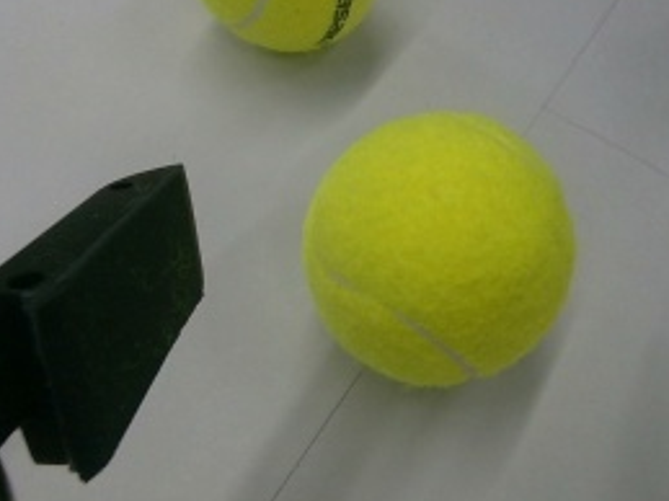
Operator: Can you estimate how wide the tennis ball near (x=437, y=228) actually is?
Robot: 6.0 centimeters
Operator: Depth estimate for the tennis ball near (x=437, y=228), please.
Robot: 11.0 centimeters
